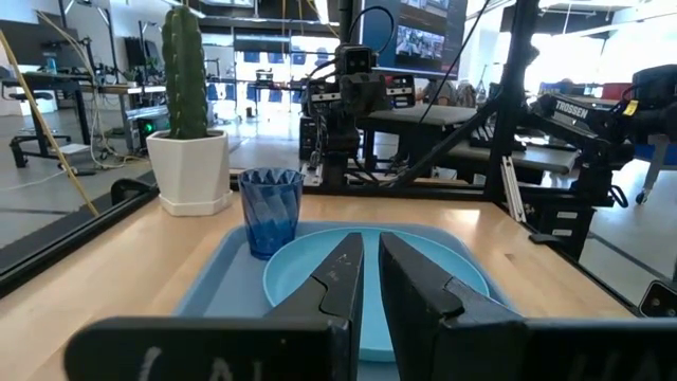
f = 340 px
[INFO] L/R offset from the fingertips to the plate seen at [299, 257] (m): left by 0.064
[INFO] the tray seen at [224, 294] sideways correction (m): left by 0.144
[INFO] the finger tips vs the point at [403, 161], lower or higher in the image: lower
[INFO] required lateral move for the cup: left
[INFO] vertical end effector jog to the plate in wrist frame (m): down by 0.170
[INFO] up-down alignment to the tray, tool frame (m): down by 0.187
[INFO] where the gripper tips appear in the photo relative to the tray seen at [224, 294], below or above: above
